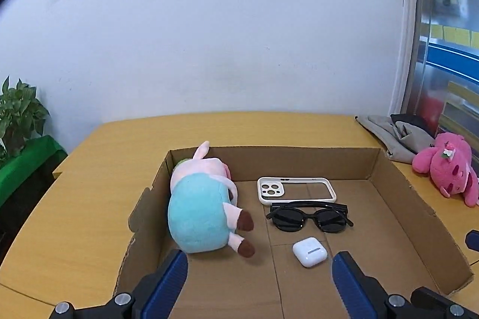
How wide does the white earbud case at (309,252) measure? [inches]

Around 1.6 inches.

